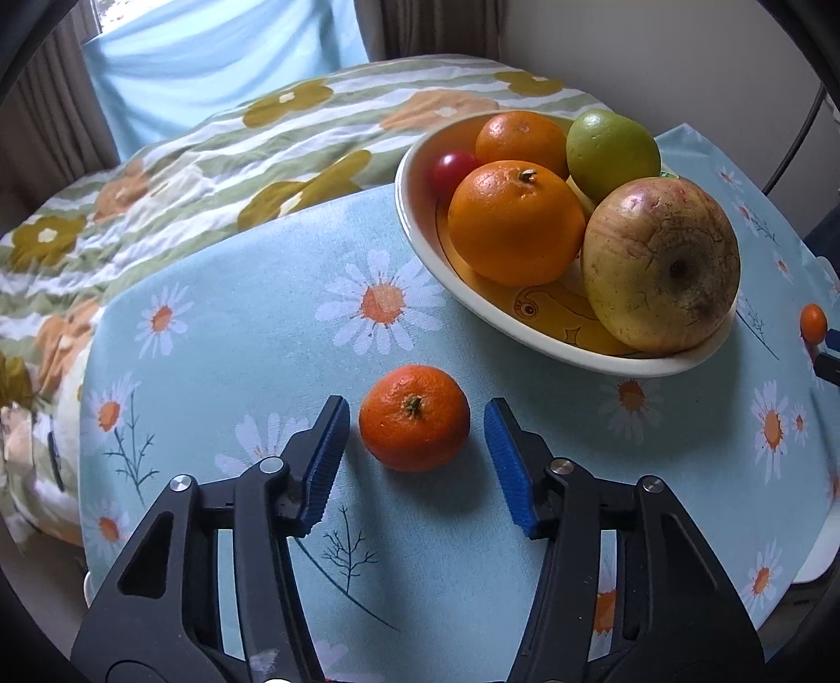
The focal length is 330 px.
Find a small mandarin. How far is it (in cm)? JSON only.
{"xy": [414, 433], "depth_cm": 9.7}
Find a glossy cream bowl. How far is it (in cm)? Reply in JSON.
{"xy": [420, 225], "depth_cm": 13.5}
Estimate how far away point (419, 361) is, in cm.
13.9
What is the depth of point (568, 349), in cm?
9.9
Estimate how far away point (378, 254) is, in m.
0.170
